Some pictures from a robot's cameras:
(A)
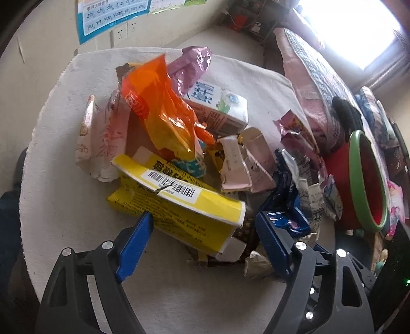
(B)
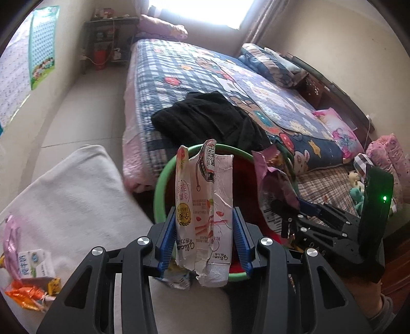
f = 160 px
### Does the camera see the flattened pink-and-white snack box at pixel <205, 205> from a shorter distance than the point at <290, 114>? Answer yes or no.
Yes.

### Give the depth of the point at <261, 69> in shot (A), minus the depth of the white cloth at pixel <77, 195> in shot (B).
6.4 centimeters.

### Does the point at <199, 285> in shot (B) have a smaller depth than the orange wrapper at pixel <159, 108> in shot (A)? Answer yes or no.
No.

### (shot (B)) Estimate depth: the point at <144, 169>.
Approximately 30.3 centimeters.

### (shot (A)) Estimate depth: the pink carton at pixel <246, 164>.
Approximately 13.6 centimeters.

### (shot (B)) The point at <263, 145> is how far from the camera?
Approximately 48.7 centimeters.

